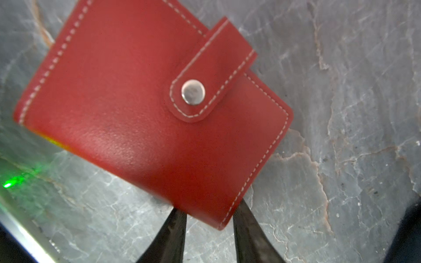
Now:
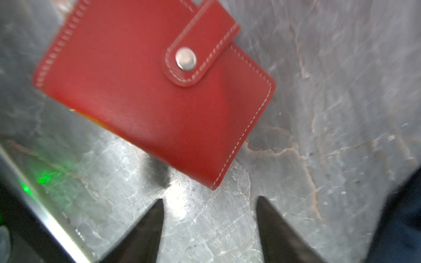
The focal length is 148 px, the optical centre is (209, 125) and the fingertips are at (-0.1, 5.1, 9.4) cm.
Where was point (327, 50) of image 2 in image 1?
[351, 36]
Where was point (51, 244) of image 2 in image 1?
[20, 256]
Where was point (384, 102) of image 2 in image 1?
[413, 102]
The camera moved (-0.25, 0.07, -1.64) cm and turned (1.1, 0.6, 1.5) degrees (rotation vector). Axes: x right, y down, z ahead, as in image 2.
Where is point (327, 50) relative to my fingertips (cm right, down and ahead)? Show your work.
In image 1: (351, 36)
Lens distortion: small
Corrected for the turn = (351, 36) rotated by (-1.1, -0.6, -1.5) degrees = (344, 37)
Parallax in x = 344 - 327 = 17 px
Pixels from centre = 344 - 209 = 135 px
Depth = (focal length * move right - pixels from centre * move ahead) / parallax = (148 * (-0.25) - 135 * (-1.64)) / 17 = (-37 - (-221.4)) / 17 = 184.4 / 17 = 10.8 cm
Right of the camera: about 8.7 cm
Down from the camera: about -5.1 cm
From the fingertips = (right, down, depth) - fingertips = (8.7, -5.1, 10.8) - (-0.1, 5.1, 9.4) = (8.8, -10.2, 1.4) cm
Between the fingers? no
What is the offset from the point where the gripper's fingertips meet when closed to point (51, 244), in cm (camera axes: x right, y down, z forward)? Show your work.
In image 1: (20, 256)
Lens distortion: small
Corrected for the turn = (20, 256) rotated by (-1.1, -0.6, -1.5) degrees = (16, 268)
Parallax in x = 16 - 51 = -35 px
Pixels from centre = 16 - 209 = -193 px
Depth = (focal length * move right - pixels from centre * move ahead) / parallax = (148 * (-0.25) - (-193) * (-1.64)) / (-35) = (-37 - 316.52) / (-35) = -353.52 / (-35) = 10.1 cm
Right of the camera: about -10.8 cm
Down from the camera: about 7.6 cm
From the fingertips = (right, down, depth) - fingertips = (-10.8, 7.6, 10.1) - (-0.1, 5.1, 9.4) = (-10.7, 2.5, 0.7) cm
Between the fingers? no
